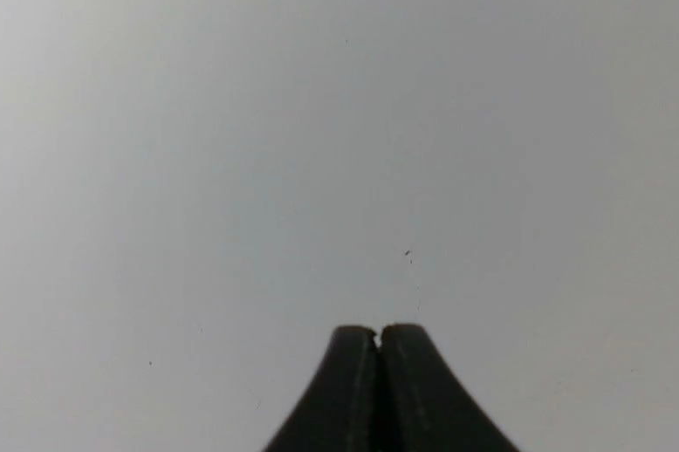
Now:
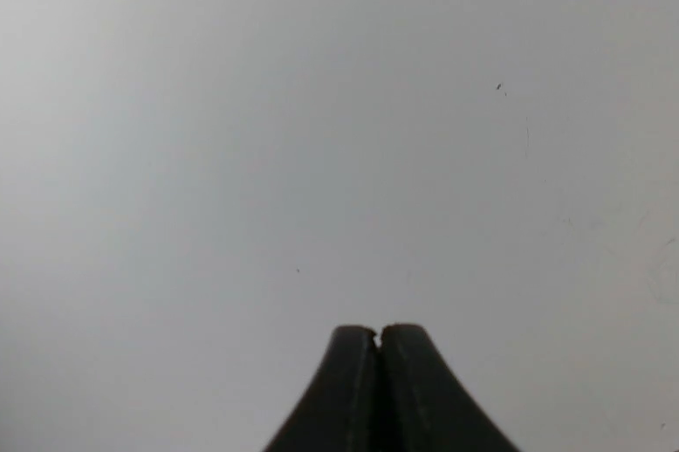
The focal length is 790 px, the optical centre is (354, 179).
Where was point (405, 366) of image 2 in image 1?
on the gripper
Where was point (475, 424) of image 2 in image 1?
on the gripper
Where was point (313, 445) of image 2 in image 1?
on the gripper
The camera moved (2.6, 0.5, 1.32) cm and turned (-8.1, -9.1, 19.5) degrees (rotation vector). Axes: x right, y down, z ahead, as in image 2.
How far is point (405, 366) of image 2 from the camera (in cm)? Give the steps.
Match in image 1: it moves with the camera, so can't triangulate
Estimated depth ≈ 9.9 cm
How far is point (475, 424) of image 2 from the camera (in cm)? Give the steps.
Match in image 1: it moves with the camera, so can't triangulate
Estimated depth ≈ 8.5 cm
